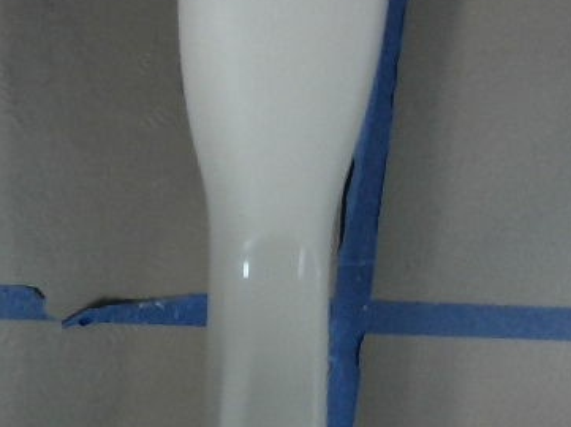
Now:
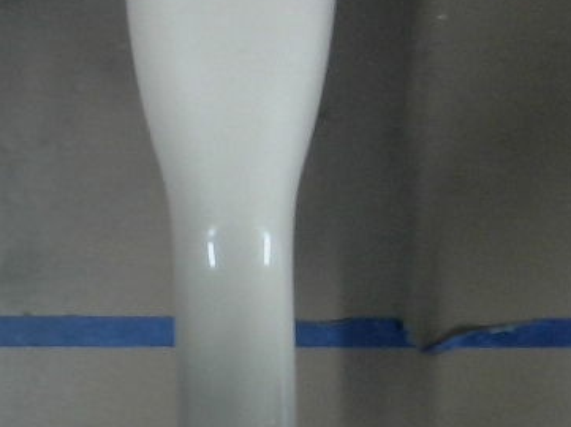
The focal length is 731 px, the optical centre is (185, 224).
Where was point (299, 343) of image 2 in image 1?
out of view
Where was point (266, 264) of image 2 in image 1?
moved
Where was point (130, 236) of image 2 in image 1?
out of view
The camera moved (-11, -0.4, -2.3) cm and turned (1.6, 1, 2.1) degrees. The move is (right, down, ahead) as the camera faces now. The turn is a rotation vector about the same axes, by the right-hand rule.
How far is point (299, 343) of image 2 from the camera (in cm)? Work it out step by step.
Same point in image 1: out of view, so can't triangulate
Depth by eye ≈ 22.5 cm
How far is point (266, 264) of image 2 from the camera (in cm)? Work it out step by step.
Same point in image 1: it moved, so can't triangulate
Depth by eye ≈ 13.5 cm
